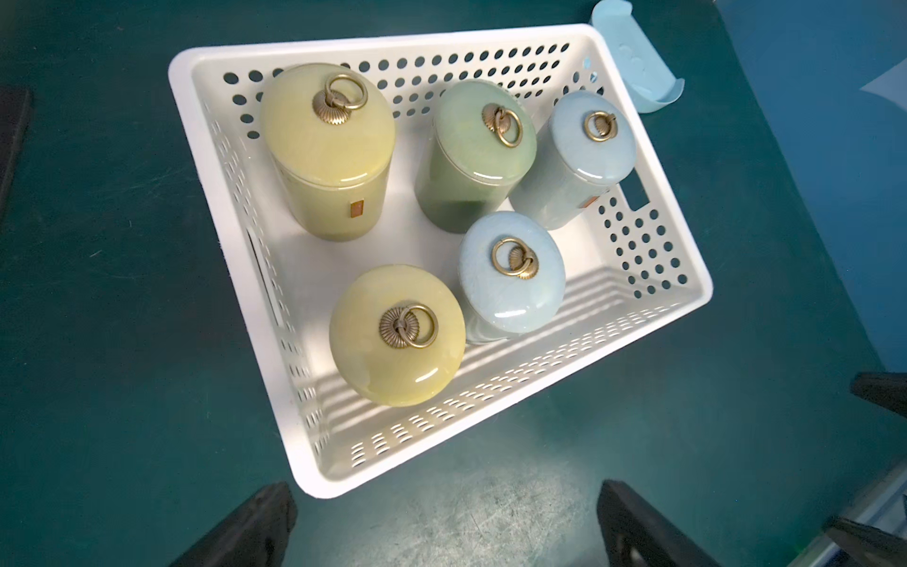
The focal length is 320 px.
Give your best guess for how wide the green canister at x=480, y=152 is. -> Close to 7.4 centimeters.
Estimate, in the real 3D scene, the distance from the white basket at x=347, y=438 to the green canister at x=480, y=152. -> Approximately 21.3 centimeters.
